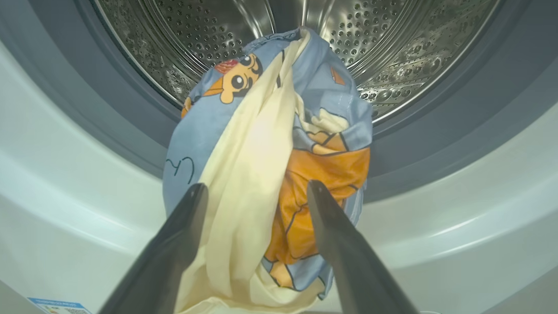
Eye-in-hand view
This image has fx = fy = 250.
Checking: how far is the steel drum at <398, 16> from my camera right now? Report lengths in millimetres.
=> 401 millimetres or so.
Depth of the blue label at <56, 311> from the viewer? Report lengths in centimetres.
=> Maybe 29.3 centimetres.
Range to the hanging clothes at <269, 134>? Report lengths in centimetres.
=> Close to 13.1 centimetres.
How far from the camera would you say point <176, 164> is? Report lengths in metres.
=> About 0.148 metres.
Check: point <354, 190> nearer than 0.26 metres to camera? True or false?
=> true
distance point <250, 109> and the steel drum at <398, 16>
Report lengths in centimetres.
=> The distance is about 39.7 centimetres.
